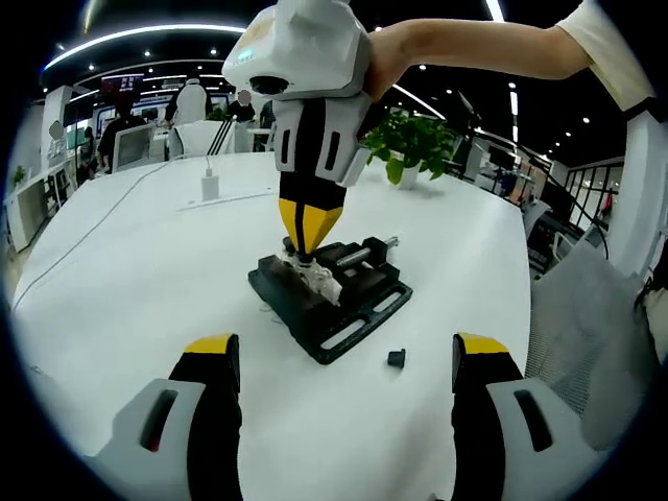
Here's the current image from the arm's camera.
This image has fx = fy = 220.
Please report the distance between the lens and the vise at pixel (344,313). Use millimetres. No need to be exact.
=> 204 mm.
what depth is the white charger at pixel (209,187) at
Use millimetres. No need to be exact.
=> 382 mm.
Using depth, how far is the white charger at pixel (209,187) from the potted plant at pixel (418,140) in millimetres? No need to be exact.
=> 625 mm.
